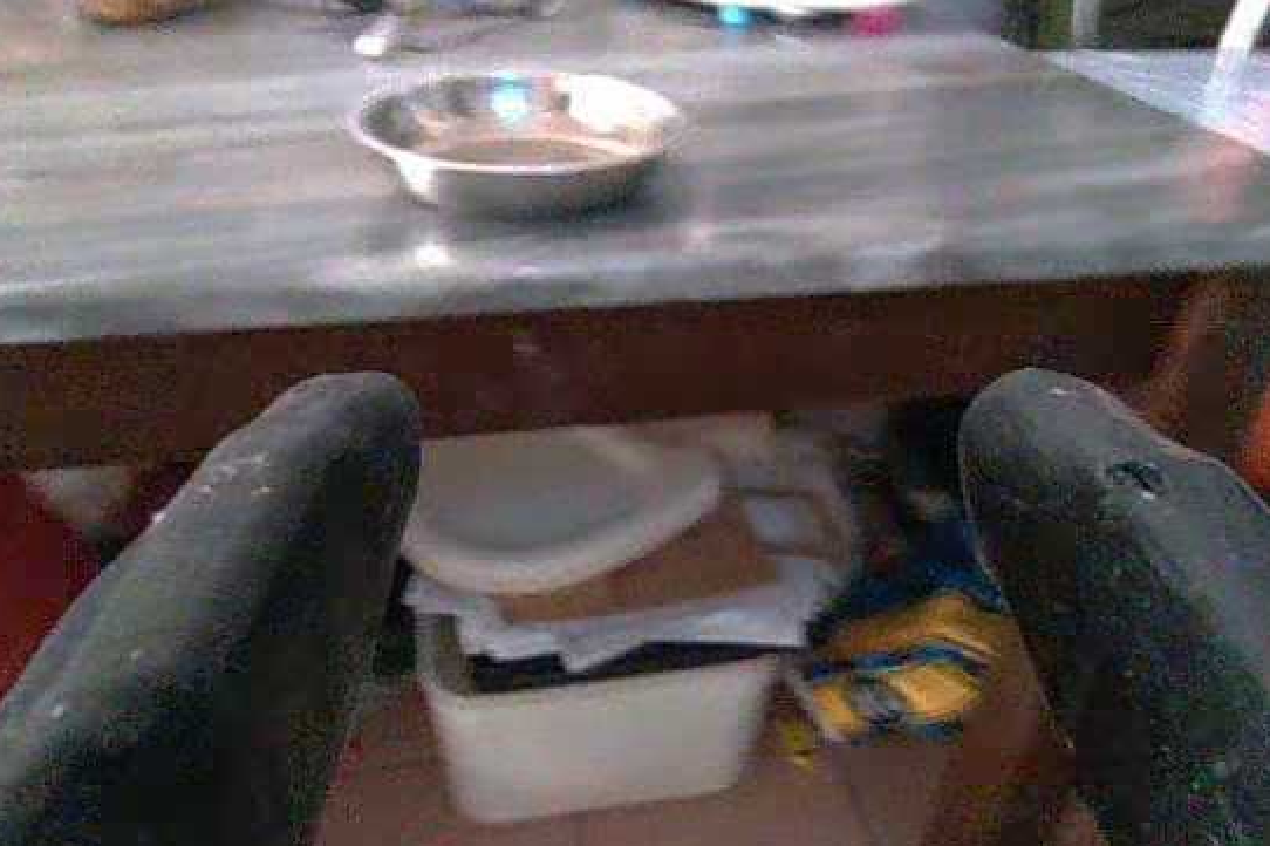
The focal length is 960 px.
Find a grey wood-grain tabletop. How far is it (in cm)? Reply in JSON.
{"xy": [861, 188], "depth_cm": 41.1}
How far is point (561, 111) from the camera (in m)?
0.440
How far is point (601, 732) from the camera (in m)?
0.836
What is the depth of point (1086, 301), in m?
0.407
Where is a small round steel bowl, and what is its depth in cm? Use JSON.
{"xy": [514, 134], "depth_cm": 43.8}
